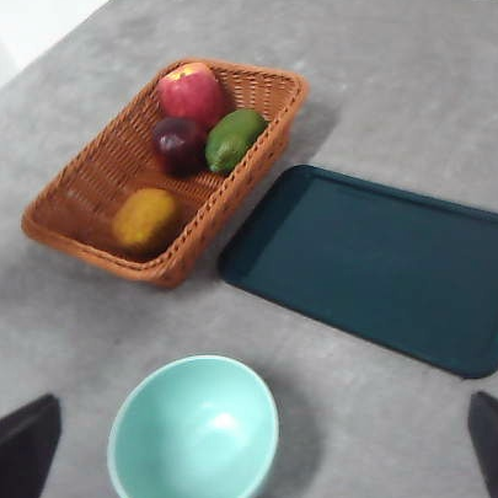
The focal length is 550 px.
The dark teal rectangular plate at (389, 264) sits 39 cm from the gripper's fingertips.
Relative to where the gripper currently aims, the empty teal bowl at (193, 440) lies 6 cm left and 20 cm down.
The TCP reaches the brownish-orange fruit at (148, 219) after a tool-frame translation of 11 cm left, 6 cm down and 38 cm forward.
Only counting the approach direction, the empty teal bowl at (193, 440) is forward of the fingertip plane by 25 cm.
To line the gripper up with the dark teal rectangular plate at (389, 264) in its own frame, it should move 11 cm right and 10 cm down.
